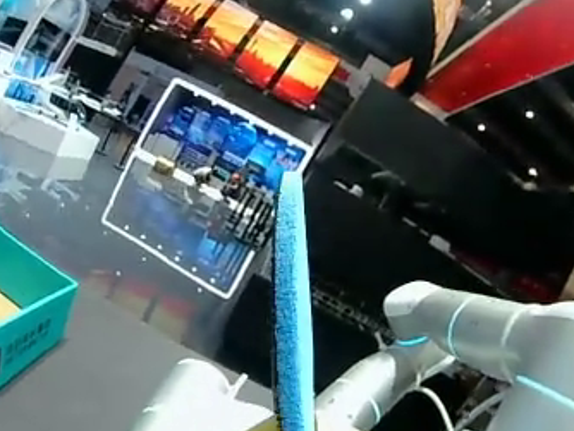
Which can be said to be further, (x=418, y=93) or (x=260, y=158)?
(x=260, y=158)

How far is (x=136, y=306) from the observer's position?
2624 millimetres

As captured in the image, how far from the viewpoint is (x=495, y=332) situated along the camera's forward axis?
0.338 meters

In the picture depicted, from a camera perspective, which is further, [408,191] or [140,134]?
[140,134]

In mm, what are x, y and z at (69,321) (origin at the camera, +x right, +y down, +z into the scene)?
(-505, 218, 702)

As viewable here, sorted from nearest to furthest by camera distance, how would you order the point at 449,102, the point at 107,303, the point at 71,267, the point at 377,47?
the point at 107,303 → the point at 71,267 → the point at 449,102 → the point at 377,47

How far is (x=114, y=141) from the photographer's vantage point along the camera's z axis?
5.715 m

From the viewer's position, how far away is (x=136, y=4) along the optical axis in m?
5.417

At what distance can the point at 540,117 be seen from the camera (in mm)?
4566

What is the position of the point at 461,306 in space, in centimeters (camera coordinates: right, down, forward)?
(23.5, 11.7, 43.9)

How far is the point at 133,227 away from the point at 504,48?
4823mm

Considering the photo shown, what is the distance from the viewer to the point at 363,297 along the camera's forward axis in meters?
2.345

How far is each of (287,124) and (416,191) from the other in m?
4.100

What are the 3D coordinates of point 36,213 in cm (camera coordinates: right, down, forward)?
(-236.3, -13.1, 286.1)

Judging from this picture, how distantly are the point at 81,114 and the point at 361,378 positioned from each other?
5610 mm

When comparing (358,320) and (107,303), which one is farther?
(358,320)

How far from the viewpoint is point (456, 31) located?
429.0 centimetres

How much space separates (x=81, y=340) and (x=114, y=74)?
245.17 inches

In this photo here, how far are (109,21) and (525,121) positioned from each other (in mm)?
7291

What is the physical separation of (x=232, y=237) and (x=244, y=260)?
1.767 feet

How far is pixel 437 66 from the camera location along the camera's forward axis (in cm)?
478.7

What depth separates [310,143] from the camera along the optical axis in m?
5.980

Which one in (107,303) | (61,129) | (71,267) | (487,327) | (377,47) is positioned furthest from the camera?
(377,47)
